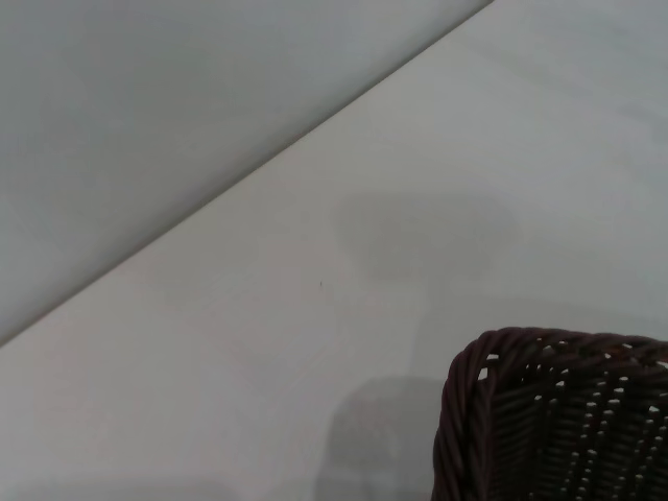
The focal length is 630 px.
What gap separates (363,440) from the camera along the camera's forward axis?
0.288 metres

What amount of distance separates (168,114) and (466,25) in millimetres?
262

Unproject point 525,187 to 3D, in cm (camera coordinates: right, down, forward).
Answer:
(11.9, -4.0, 38.2)

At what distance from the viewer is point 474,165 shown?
392 mm

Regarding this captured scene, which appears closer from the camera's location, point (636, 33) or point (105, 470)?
point (105, 470)

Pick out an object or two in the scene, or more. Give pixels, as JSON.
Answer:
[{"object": "black basket", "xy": [466, 419]}]

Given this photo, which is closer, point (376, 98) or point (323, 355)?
point (323, 355)

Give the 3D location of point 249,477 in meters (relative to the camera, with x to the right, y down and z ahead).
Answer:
(-0.033, 0.098, 0.278)

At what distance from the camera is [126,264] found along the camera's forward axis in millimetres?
346

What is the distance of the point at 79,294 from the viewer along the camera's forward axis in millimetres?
334

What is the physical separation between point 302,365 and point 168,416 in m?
0.067

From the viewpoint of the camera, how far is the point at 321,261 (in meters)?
0.348

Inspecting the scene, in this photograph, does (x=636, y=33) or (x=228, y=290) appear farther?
(x=636, y=33)

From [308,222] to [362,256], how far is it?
39 millimetres

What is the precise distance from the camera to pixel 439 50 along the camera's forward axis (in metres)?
0.456

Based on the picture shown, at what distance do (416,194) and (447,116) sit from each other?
0.073m

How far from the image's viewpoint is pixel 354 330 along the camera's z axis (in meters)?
0.321

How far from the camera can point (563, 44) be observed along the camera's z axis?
18.60 inches
